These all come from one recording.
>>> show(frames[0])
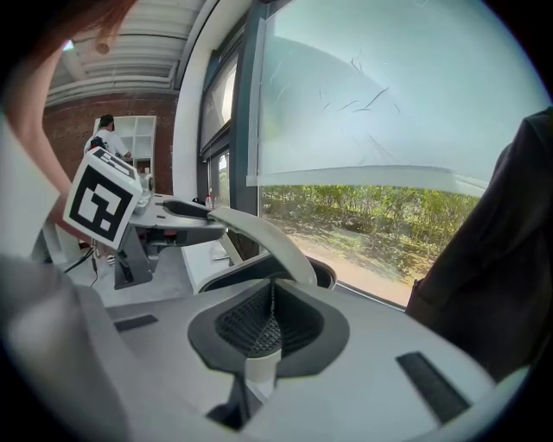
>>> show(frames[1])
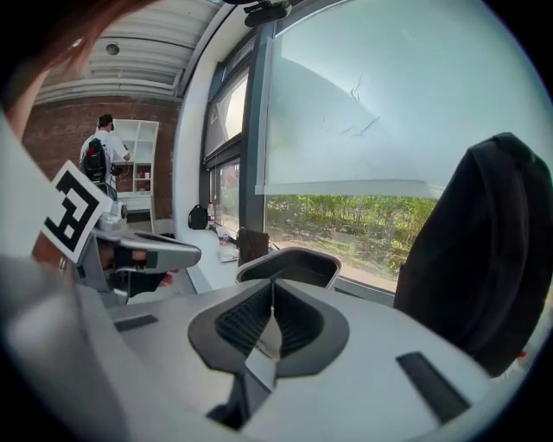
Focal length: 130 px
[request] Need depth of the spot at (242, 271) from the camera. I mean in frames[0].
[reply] 25.8 cm
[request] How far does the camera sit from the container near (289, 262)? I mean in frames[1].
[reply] 38.7 cm
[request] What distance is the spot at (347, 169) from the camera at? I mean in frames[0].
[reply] 31.1 cm
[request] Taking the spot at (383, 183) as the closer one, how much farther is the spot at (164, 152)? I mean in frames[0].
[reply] 137.1 cm
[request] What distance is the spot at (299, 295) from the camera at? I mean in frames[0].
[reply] 7.8 cm
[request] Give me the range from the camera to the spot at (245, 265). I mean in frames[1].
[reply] 27.8 cm
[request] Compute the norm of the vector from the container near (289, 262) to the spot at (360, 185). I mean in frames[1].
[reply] 33.3 cm
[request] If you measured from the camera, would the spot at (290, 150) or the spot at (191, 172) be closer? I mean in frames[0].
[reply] The spot at (290, 150)
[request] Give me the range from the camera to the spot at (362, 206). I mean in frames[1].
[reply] 39.7 cm
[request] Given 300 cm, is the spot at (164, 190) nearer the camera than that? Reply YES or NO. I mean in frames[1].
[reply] YES
